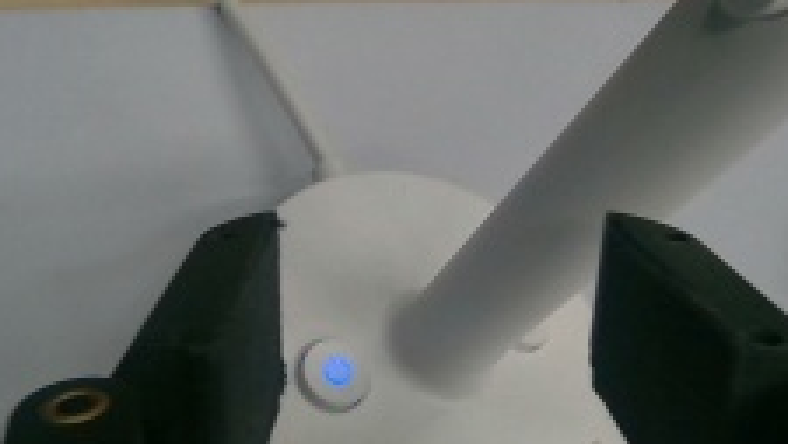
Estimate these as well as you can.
check: width of the small round button at 330,372 < 0.03m?

Yep.

